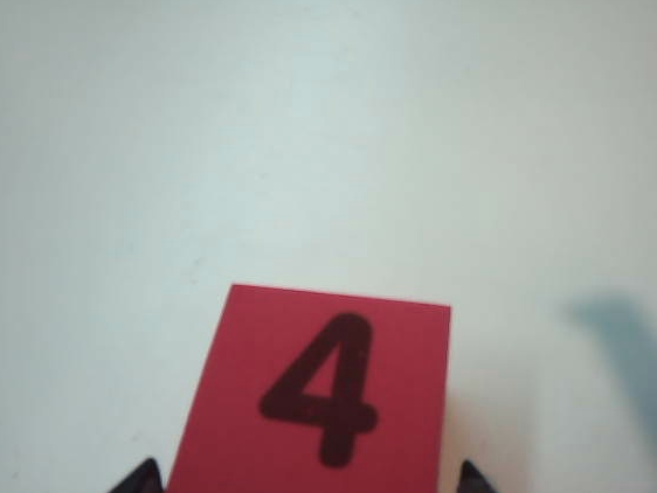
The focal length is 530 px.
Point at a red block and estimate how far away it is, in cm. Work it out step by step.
Location: (310, 444)
Edge pixels: (191, 410), (440, 435)
Apparent size = sqrt((440 - 191)**2 + (435 - 410)**2) = 250 px
Actual size ~ 4.6 cm
Depth = focal length * actual size / apparent size = 530 * 4.6 / 250 = 9.8 cm
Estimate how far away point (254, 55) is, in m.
0.240
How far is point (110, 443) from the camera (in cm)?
15.3
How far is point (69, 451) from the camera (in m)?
0.152
